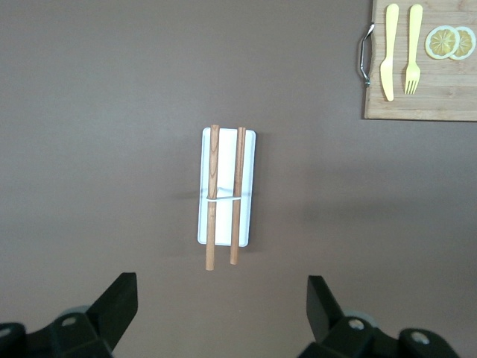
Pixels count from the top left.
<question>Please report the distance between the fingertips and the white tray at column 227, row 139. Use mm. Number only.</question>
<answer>416</answer>
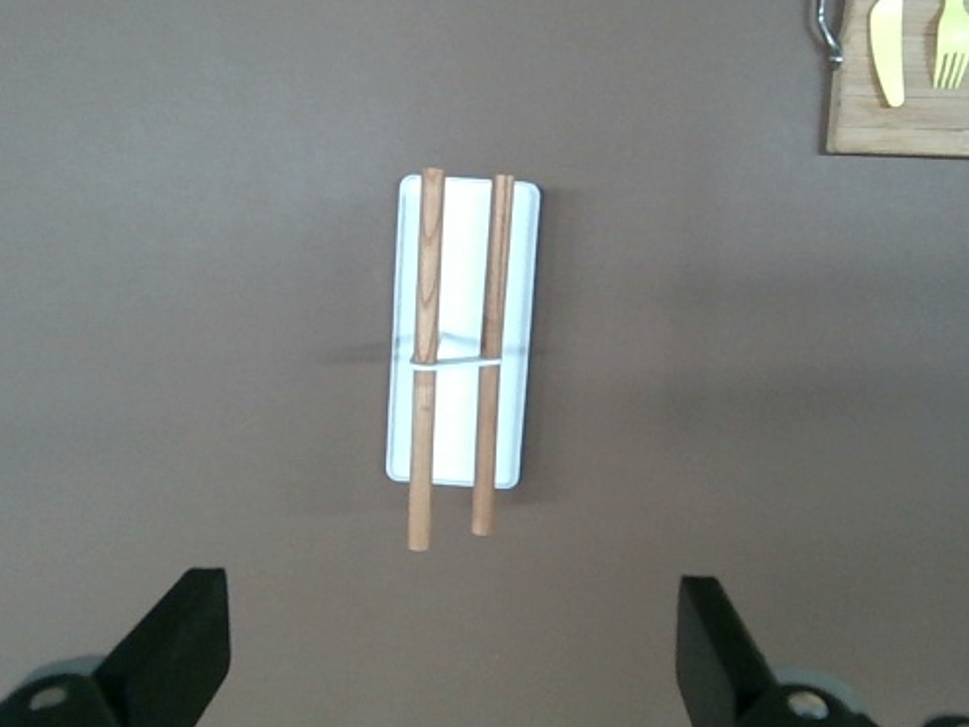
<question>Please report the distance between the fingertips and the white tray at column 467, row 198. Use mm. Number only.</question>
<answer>422</answer>
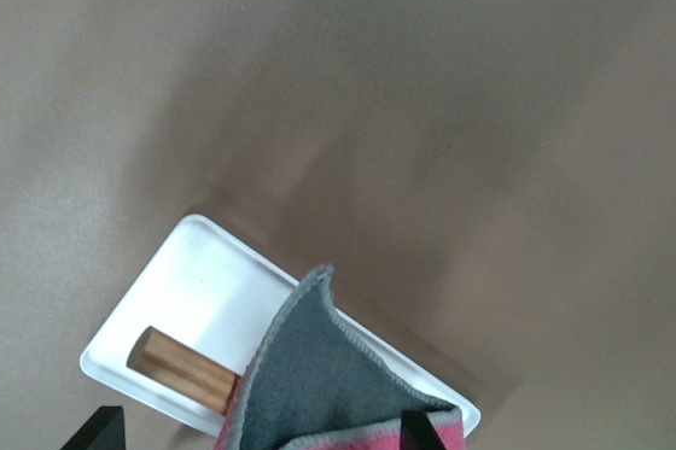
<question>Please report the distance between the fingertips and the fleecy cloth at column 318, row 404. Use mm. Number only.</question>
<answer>22</answer>
